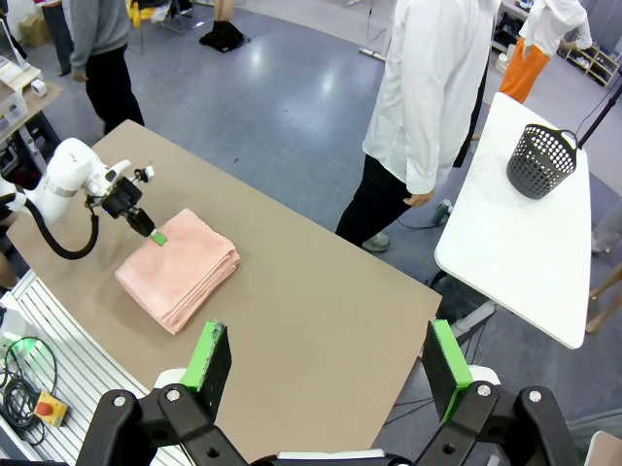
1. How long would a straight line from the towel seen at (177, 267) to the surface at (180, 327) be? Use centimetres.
It's about 14.0 centimetres.
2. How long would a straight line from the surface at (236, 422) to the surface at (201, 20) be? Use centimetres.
It's about 392.6 centimetres.
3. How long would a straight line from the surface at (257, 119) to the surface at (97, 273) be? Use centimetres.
It's about 188.0 centimetres.
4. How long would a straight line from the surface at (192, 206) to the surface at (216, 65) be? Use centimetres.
It's about 237.0 centimetres.
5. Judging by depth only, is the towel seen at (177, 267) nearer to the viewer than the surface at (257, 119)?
yes
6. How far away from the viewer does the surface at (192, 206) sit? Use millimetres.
Looks like 932 millimetres.
